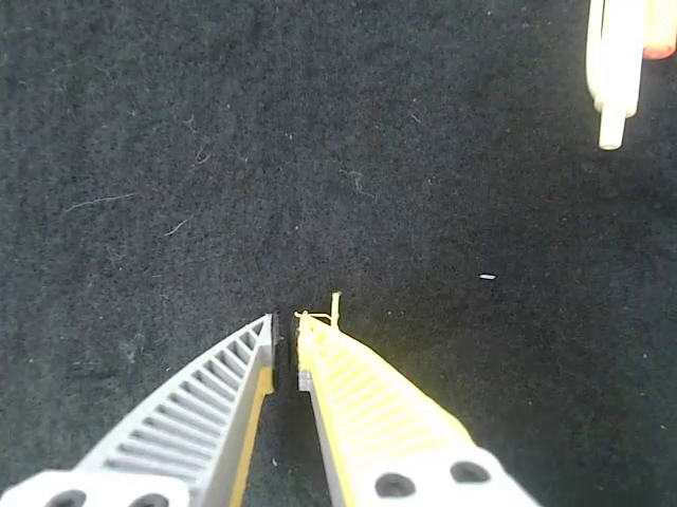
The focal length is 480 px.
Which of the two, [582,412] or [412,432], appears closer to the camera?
[412,432]

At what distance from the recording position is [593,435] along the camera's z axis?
0.437ft

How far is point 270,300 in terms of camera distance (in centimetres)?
13.9

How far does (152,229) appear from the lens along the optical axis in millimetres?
141

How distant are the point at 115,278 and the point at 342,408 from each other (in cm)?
8.1

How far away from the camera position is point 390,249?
0.139 m

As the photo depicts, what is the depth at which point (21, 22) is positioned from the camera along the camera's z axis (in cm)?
14.8

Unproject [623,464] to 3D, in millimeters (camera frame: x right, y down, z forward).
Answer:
(82, 60, 132)

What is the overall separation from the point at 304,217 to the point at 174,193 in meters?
0.039

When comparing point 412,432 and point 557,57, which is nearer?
point 412,432

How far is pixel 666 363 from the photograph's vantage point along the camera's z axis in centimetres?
13.4

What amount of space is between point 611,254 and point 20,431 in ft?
0.578

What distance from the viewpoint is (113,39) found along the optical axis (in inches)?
5.76

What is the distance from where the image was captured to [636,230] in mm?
138

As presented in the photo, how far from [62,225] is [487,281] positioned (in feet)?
0.409

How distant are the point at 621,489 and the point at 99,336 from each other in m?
0.152

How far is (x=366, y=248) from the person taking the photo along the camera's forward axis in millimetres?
139

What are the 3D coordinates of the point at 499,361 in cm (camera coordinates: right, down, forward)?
(4.9, 3.2, 13.5)

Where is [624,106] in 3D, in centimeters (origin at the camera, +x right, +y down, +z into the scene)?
(8.2, -3.9, 13.2)

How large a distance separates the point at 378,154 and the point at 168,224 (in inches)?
2.56

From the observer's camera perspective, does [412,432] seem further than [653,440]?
No
